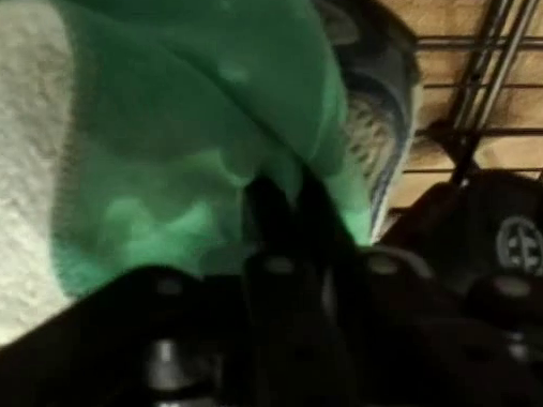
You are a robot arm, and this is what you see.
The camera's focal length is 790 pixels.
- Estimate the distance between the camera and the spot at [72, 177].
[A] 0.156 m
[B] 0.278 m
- A
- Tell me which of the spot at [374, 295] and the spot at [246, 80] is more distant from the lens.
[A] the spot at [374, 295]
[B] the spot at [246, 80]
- B
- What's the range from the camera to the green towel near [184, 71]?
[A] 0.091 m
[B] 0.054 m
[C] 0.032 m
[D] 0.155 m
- D
